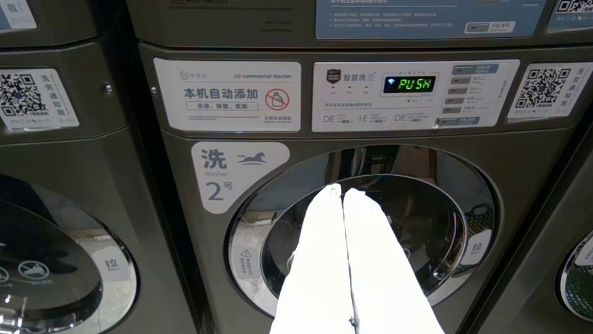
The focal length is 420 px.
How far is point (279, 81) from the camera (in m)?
0.545
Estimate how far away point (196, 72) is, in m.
0.534
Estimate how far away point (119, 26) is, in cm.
55.1
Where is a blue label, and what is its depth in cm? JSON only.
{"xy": [355, 18], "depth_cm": 49.1}
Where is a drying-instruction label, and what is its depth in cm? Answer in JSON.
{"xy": [226, 96], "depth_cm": 56.0}
